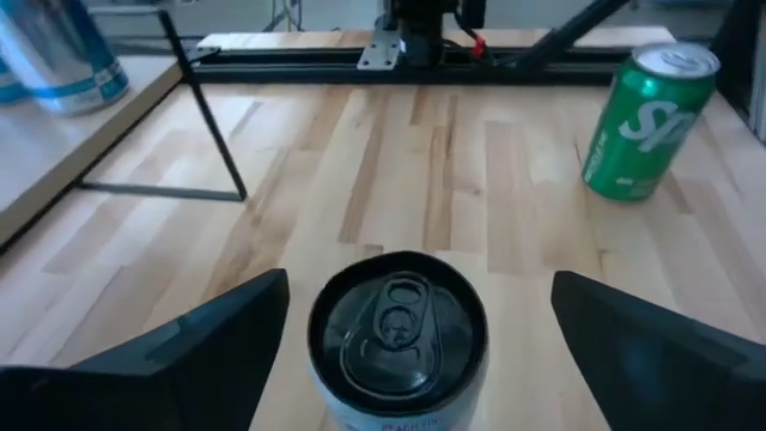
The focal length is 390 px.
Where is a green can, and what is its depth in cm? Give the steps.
Pixel: (663, 87)
Edges: (610, 96), (683, 139)
Span in pixels = sqrt((683 - 610)**2 + (139 - 96)**2) = 85 px
Real span ~ 6.3 cm
Distance = focal length * real span / span in pixels = 390 * 6.3 / 85 = 28.9 cm
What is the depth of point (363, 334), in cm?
11.8
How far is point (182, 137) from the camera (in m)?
0.476
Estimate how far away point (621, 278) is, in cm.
29.8
